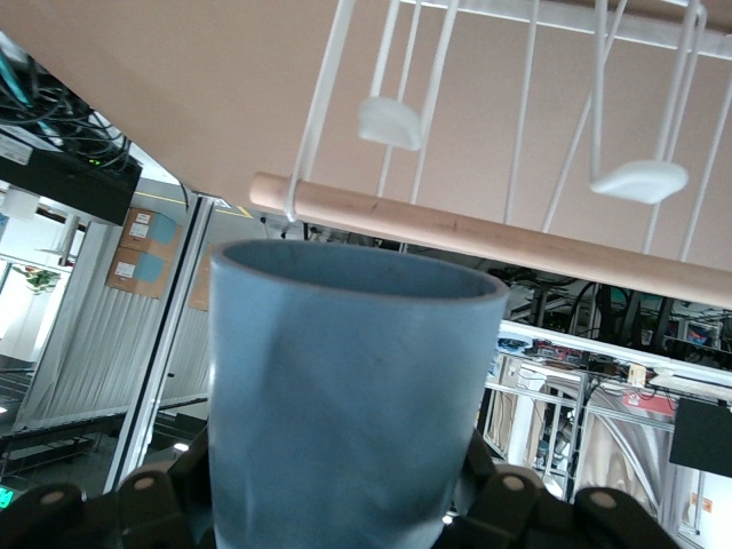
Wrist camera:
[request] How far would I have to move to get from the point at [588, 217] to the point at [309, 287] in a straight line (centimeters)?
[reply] 56 cm
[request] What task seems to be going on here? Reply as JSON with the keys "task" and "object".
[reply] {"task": "holding or moving a cup near a rack", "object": "cup"}
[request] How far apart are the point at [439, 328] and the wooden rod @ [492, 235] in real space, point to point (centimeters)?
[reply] 8 cm
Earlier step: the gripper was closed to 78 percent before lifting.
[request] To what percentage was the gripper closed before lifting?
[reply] 78 percent
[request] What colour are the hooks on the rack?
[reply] The hooks on the rack are white.
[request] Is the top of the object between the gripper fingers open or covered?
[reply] Open
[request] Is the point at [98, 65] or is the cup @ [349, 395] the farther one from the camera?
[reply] the point at [98, 65]
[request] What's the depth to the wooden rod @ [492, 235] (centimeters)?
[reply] 17 cm
